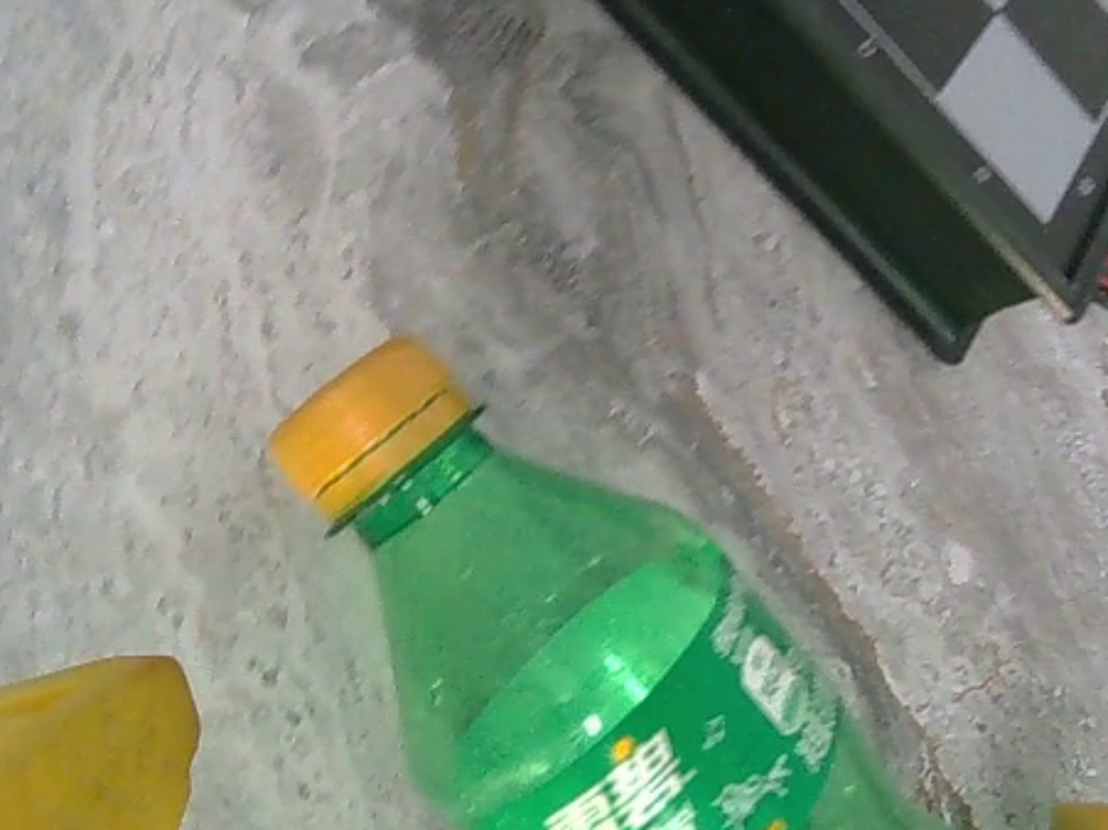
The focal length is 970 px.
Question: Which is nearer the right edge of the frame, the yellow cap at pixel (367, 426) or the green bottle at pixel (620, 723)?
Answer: the green bottle

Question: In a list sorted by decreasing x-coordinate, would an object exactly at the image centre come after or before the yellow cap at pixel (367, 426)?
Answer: before

